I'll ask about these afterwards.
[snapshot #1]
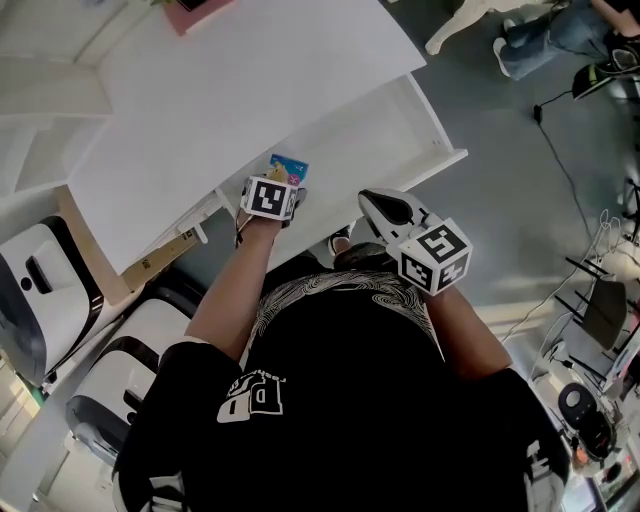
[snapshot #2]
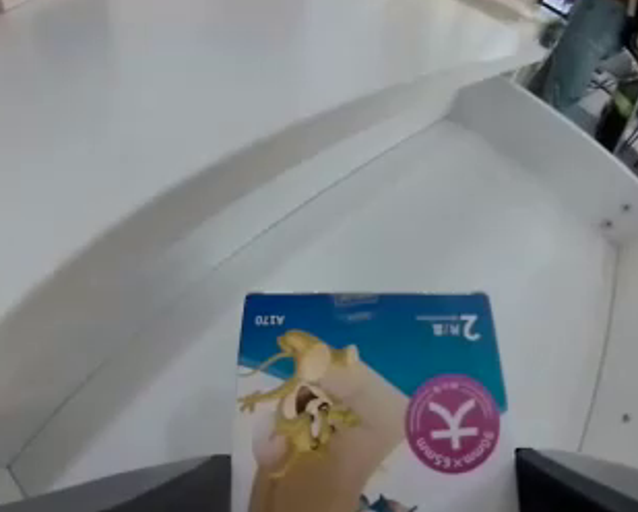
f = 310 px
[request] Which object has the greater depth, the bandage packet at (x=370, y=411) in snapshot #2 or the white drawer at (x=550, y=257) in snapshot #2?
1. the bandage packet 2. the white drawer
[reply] 2
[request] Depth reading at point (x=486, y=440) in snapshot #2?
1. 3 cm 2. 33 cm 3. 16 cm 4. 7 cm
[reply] 4
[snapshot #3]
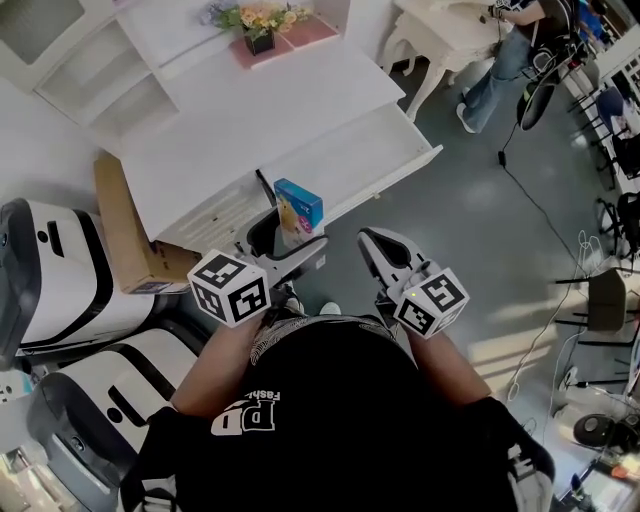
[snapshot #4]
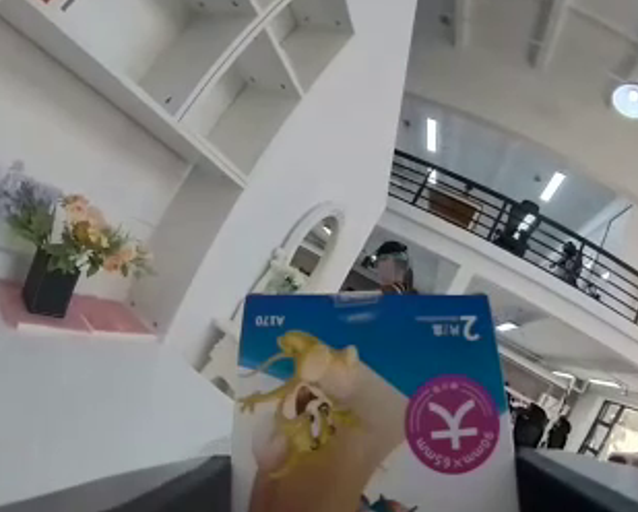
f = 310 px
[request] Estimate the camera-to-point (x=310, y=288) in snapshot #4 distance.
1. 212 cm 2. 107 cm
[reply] 1
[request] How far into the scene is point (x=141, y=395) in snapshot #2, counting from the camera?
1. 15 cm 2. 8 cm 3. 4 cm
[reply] 1
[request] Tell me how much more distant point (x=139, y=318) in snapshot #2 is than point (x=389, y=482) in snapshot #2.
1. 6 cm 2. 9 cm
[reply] 2
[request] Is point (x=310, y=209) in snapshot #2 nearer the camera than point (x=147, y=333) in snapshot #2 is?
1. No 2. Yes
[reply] 1
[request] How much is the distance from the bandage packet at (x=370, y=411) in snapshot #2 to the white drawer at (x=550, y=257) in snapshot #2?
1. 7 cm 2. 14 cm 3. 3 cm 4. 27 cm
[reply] 4
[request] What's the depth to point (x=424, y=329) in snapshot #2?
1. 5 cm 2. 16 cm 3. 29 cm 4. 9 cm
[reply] 4
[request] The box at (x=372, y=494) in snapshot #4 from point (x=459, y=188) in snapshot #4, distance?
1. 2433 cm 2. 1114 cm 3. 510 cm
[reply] 3
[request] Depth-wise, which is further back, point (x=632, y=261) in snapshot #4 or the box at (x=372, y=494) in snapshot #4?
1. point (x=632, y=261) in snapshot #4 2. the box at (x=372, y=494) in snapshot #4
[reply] 1
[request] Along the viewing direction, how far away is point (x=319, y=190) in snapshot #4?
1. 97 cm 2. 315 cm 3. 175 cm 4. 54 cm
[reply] 3
